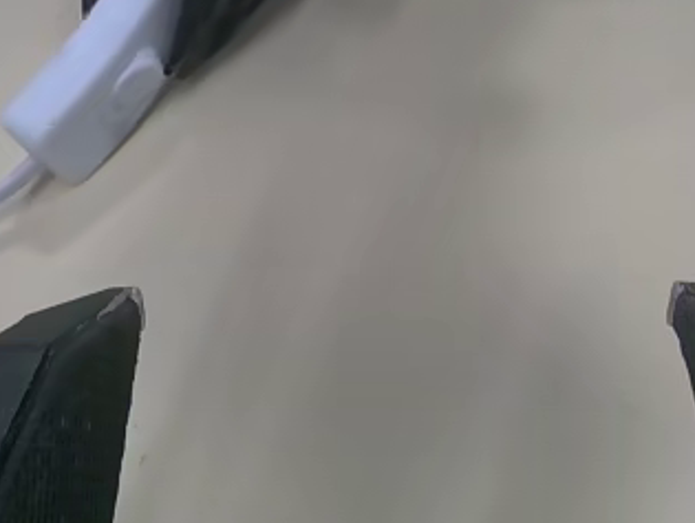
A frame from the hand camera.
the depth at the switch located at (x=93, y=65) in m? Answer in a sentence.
The distance from the camera to the switch located at (x=93, y=65) comes out to 0.198 meters.
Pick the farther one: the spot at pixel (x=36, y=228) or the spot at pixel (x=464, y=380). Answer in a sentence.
Looking at the spot at pixel (x=36, y=228) and the spot at pixel (x=464, y=380), the one further back is the spot at pixel (x=36, y=228).
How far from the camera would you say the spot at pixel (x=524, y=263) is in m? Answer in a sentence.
Seen from the camera, the spot at pixel (x=524, y=263) lies at a depth of 0.188 meters.
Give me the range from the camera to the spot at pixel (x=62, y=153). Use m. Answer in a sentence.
The distance from the camera to the spot at pixel (x=62, y=153) is 0.202 meters.
